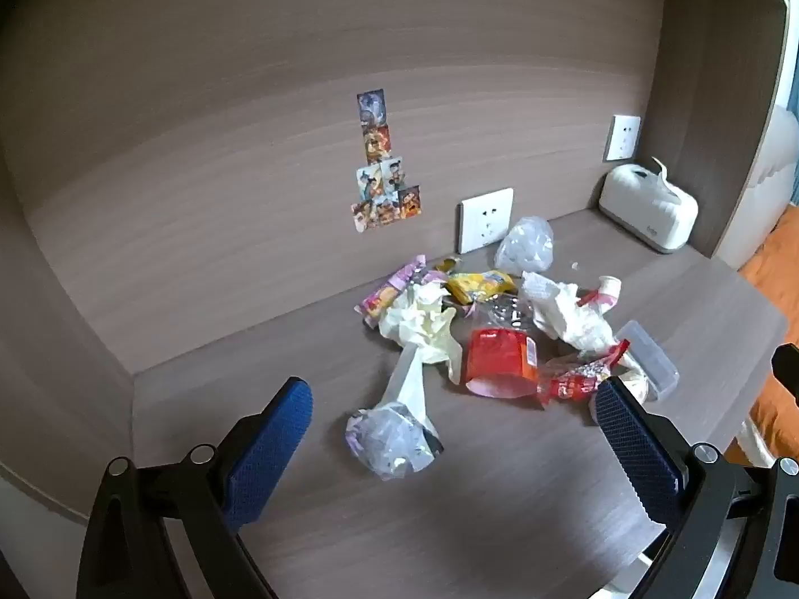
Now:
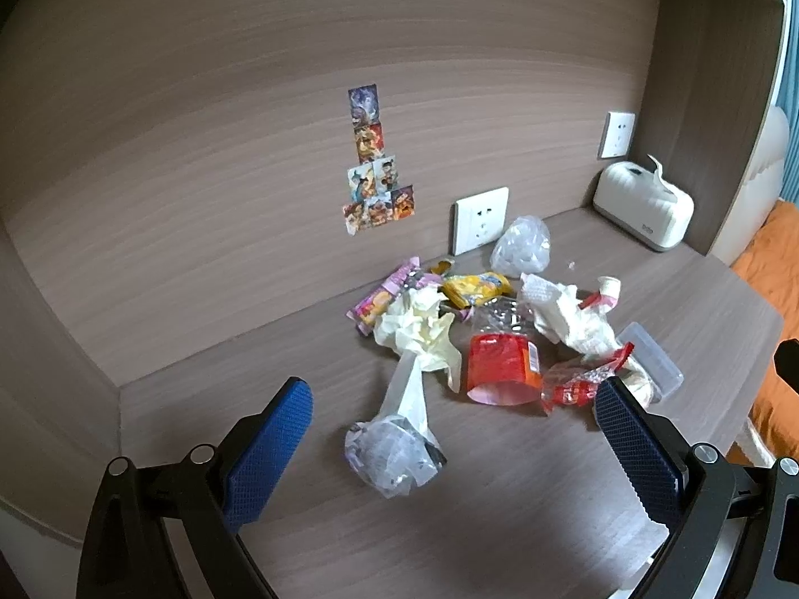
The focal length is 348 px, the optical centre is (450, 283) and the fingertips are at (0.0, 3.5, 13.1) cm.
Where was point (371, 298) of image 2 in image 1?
[378, 293]
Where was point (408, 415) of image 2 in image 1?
[407, 403]
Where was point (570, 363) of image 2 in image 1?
[567, 358]
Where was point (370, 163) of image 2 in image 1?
[378, 164]
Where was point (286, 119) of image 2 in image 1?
[298, 123]
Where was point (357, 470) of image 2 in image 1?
[357, 454]
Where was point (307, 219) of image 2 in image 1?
[317, 218]
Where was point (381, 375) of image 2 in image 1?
[385, 366]
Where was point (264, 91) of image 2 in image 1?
[277, 97]
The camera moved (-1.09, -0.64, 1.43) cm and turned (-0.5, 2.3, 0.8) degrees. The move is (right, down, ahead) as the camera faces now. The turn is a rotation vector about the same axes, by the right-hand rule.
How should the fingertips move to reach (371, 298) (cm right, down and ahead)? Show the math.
In image 1: (378, 293)
Lens distortion: small
Corrected for the turn = (378, 293) rotated by (0.5, -2.3, -0.8) degrees = (363, 291)
Shift in x = 363 - 371 = -8 px, too small to triangulate
Estimated depth ≈ 38.0 cm
Right of the camera ≈ -8.8 cm
Down from the camera ≈ 1.7 cm
Offset = (right, down, depth) - fingertips = (-8.8, 1.7, 38.0) - (0.0, 3.5, 13.1) = (-8.8, -1.8, 24.9) cm
Is that point where the fingertips would close? no
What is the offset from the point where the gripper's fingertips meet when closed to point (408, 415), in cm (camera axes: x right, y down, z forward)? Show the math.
In image 1: (407, 403)
Lens distortion: too large to triangulate
Estimated depth ≈ 25.5 cm
Right of the camera ≈ -3.3 cm
Down from the camera ≈ 10.2 cm
Offset = (right, down, depth) - fingertips = (-3.3, 10.2, 25.5) - (0.0, 3.5, 13.1) = (-3.3, 6.7, 12.4) cm
Is that point where the fingertips would close? no
